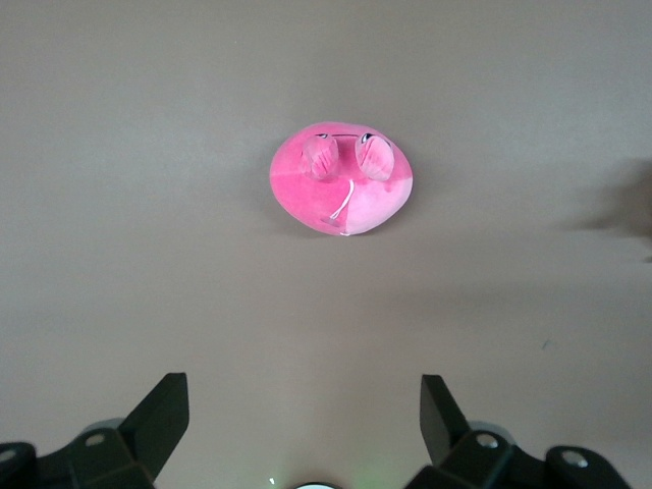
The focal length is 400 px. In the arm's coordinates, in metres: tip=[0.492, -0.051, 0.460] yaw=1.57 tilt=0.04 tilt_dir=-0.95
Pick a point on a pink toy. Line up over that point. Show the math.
Pink toy: at (340, 177)
Spot straight below the gripper: (332, 255)
Gap right in the picture ~ 0.015 m
Gap up in the picture ~ 0.112 m
Picture right, in the arm's axes = (cos(yaw), sin(yaw)) = (cos(1.57), sin(1.57)) = (0.001, 1.000)
Picture up, in the arm's axes = (-sin(yaw), cos(yaw)) = (-1.000, 0.001)
Move = gap right * picture right + gap up * picture up = 0.015 * (0.001, 1.000) + 0.112 * (-1.000, 0.001) = (-0.112, 0.015) m
Target = tip + move = (0.492, -0.051) + (-0.112, 0.015) = (0.380, -0.036) m
Distance to move = sqrt((-0.112)**2 + 0.015**2) = 0.113 m
Lined up already (within 0.02 m)? 0.113 >= 0.02, so no
